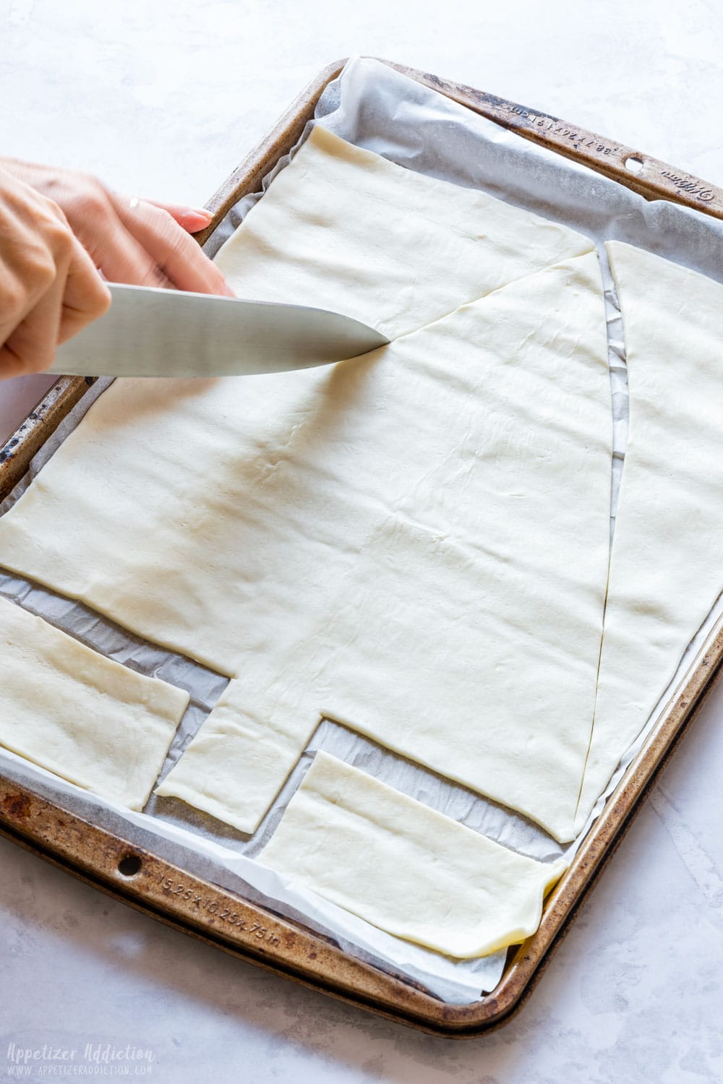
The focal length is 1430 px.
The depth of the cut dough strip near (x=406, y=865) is 61.6 centimeters.
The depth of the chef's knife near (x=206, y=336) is 65.9 centimeters.
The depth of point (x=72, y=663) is 64.4 centimeters.
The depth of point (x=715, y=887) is 64.2 centimeters.
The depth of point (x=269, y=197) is 76.7 centimeters.
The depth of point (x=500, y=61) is 89.6 centimeters.
